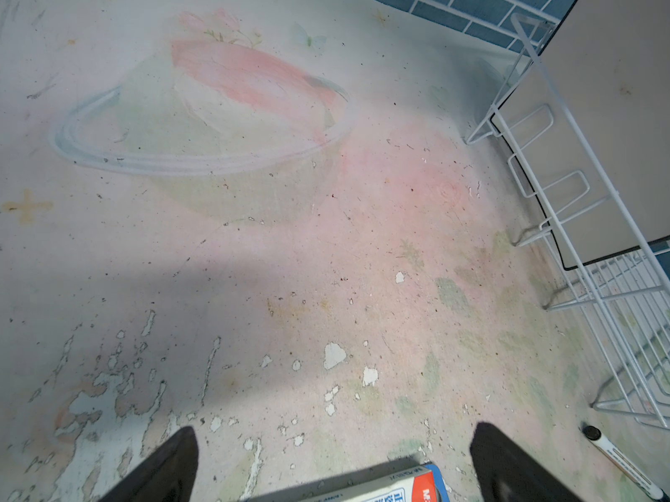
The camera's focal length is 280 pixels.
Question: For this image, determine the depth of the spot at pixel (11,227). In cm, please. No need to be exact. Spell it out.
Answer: Eighteen centimetres

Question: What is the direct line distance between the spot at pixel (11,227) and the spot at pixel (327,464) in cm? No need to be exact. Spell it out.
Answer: Twenty-six centimetres

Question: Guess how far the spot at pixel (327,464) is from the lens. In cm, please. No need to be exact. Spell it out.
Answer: Nineteen centimetres

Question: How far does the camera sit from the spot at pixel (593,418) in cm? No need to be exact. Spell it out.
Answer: Thirty-one centimetres

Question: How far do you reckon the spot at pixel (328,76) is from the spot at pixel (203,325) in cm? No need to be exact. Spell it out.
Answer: Thirty centimetres

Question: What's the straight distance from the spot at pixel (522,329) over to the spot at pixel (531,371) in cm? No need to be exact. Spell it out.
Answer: Four centimetres

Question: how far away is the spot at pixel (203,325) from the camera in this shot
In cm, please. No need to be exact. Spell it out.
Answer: Twenty centimetres

